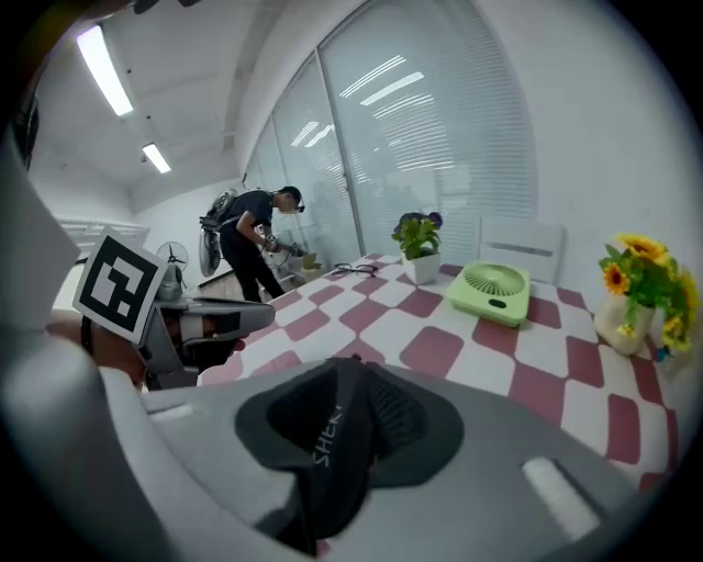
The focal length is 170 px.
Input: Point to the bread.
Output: I can't spot any bread.
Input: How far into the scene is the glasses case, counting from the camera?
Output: This photo doesn't show any glasses case.
Input: From where this photo was taken, how far away is the green fan?
Output: Around 22.7 cm.
